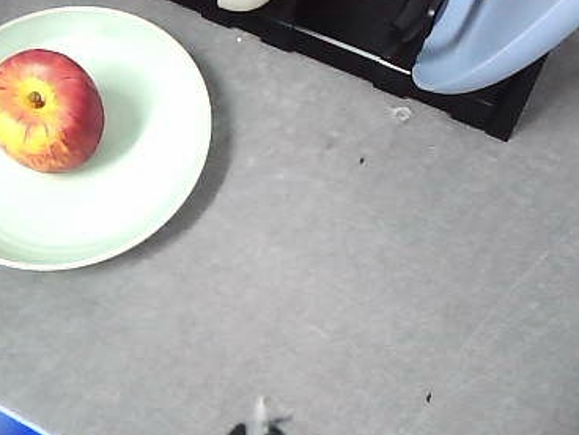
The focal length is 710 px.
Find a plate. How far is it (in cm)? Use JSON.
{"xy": [16, 216], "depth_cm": 47.5}
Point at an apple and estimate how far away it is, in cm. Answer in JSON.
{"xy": [44, 114], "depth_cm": 42.9}
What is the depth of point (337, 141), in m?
0.486
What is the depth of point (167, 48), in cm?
49.3
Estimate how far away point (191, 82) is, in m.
0.484
